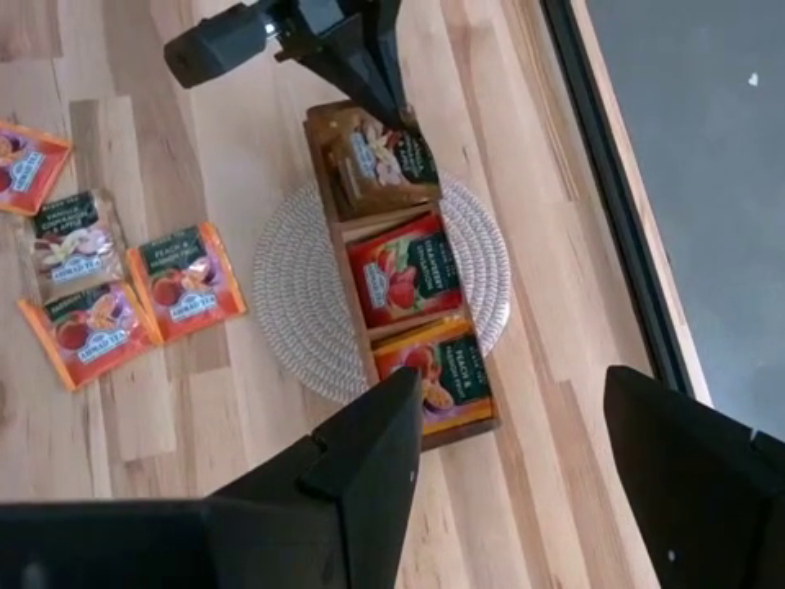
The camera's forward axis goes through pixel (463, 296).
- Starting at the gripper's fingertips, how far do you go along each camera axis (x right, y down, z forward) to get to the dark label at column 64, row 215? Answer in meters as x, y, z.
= (-0.310, -0.077, 0.275)
